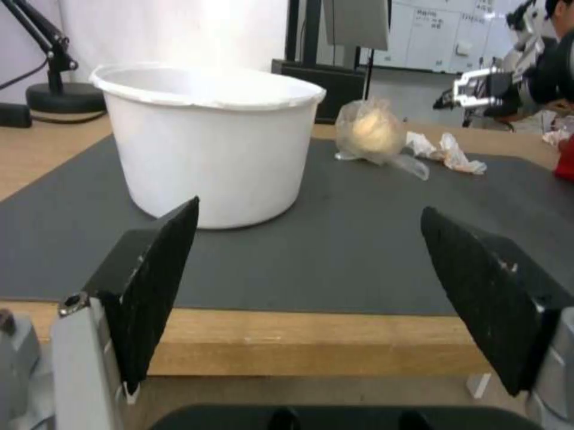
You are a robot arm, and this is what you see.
the point at (229, 234) distance to camera - 26.1 centimetres
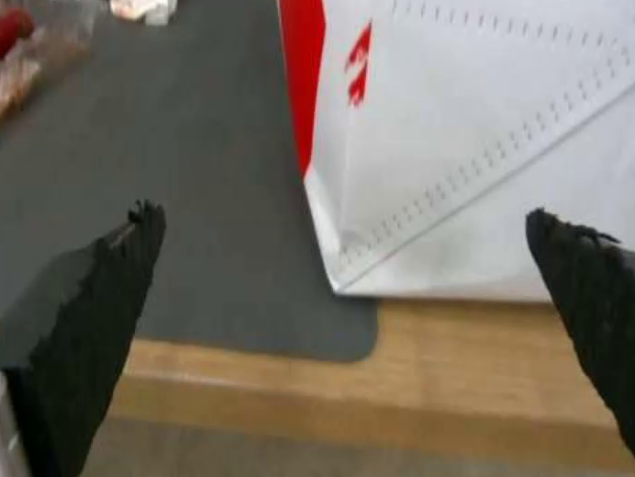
the point at (405, 249) distance to camera - 19.3 centimetres
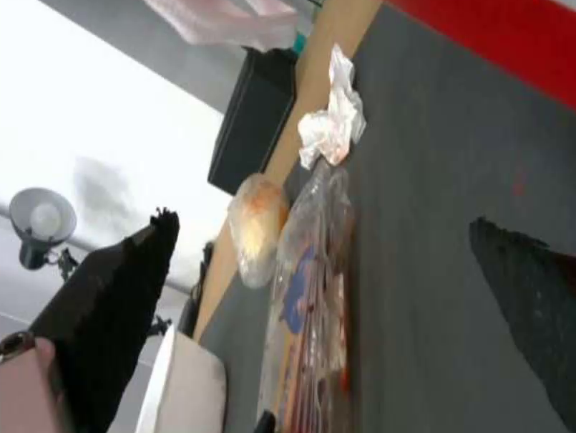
the point at (374, 206) distance to camera - 29.6 centimetres
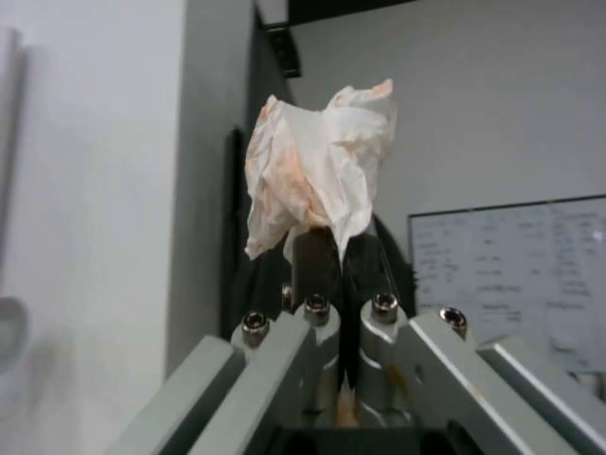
the point at (19, 198) distance to camera - 87.2 centimetres
